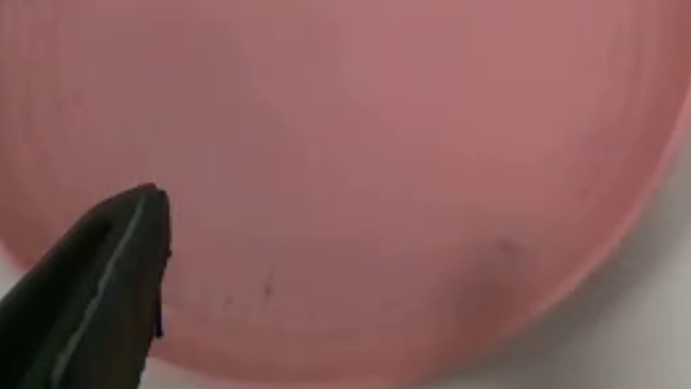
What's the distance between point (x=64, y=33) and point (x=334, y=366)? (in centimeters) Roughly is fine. Roughly 11 cm
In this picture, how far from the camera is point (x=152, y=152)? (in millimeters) Roughly 228 mm
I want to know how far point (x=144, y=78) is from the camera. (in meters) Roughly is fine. Roughly 0.23 m
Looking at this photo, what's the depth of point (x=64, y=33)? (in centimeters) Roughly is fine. Roughly 23 cm
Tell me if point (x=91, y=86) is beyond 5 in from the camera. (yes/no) Yes
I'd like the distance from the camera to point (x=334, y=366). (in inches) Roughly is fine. Roughly 8 in
